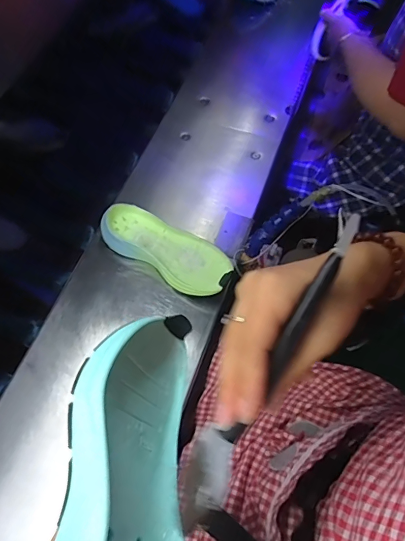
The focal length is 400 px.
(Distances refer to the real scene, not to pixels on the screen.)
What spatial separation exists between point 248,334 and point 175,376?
9.9 cm

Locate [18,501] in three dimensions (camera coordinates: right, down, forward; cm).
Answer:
(-22.7, 28.4, 48.5)

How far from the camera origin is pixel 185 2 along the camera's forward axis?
105.8cm

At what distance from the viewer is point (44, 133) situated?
0.768 meters

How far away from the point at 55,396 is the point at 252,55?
33.05 inches

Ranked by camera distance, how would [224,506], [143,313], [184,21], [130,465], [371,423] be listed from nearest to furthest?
[130,465] → [371,423] → [224,506] → [143,313] → [184,21]

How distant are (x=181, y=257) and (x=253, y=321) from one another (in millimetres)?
422

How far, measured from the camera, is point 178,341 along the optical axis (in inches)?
11.89

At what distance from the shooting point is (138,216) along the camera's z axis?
650 mm

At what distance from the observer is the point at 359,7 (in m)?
0.739

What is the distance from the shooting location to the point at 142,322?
0.879 feet

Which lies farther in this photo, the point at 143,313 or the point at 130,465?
the point at 143,313

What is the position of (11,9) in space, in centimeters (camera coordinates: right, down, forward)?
(-41.9, -57.2, 87.6)

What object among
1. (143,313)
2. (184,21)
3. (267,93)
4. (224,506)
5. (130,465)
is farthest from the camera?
(184,21)

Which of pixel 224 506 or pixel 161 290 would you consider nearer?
pixel 224 506

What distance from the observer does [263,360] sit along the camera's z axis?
0.215 meters

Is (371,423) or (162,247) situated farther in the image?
(162,247)

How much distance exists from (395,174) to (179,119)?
442 millimetres

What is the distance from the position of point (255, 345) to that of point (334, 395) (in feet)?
1.125

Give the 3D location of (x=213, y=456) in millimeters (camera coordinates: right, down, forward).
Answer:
(6, 109, 235)

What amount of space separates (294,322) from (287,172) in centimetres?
79.4

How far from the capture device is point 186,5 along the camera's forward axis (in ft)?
3.473

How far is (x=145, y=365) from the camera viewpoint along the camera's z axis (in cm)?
27.3
